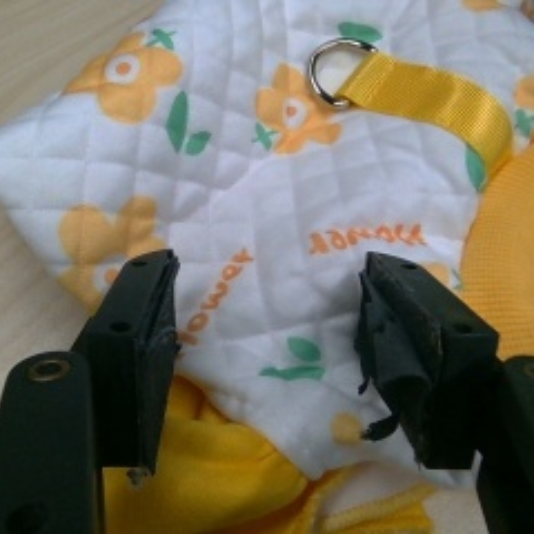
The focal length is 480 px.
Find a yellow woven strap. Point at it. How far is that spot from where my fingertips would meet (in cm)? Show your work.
Where the fingertips would meet: at (270, 299), depth ≈ 11.4 cm
Yellow woven strap: at (397, 87), depth ≈ 13.5 cm
Forward = object depth − fingertip depth = 13.5 − 11.4 = 2.1 cm
Right of the fingertips ≈ 3.7 cm
Down from the fingertips ≈ -5.8 cm
Distance = √(forward² + right² + down²) = √(2.1² + 3.7² + (-5.8)²) = 7.2 cm
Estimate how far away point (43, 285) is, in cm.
13.3
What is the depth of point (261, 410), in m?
0.091
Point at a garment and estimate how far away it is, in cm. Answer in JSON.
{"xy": [185, 154], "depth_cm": 12.2}
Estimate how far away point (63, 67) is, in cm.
17.6
